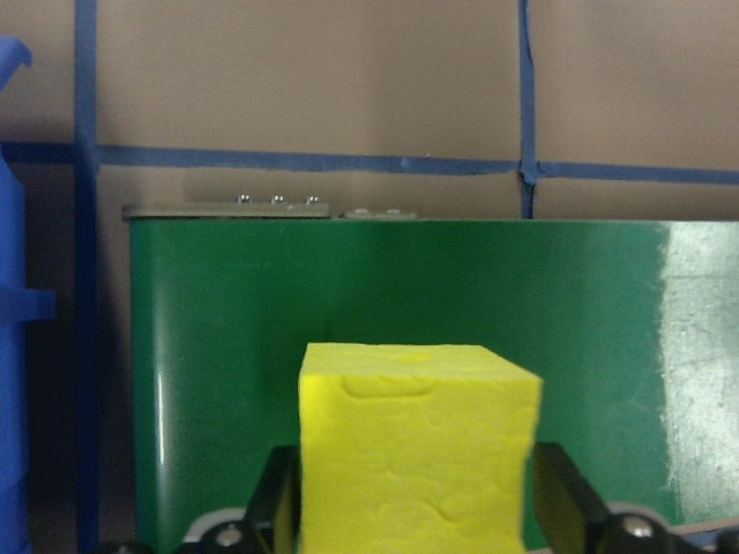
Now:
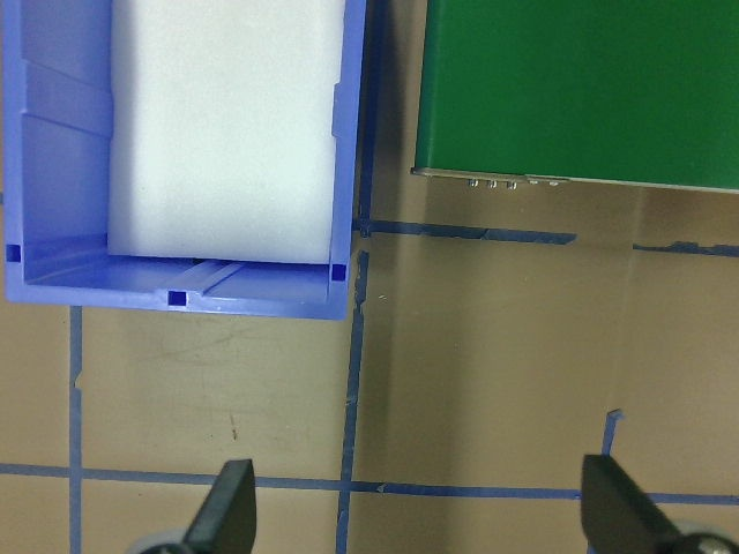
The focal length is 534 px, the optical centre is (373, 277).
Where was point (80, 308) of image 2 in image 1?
out of view
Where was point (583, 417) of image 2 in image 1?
out of view
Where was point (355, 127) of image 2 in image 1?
out of view
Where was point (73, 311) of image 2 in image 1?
out of view
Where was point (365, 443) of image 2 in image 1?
out of view
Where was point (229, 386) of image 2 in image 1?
out of view
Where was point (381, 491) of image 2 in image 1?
out of view
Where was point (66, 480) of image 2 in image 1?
out of view
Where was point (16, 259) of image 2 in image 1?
out of view
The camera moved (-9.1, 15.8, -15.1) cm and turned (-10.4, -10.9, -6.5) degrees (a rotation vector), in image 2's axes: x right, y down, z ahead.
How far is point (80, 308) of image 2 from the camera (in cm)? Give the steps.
In image 1: out of view, so can't triangulate
Estimated depth ≈ 45.6 cm
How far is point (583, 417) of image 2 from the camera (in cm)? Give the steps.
In image 1: out of view, so can't triangulate
Estimated depth ≈ 48.5 cm
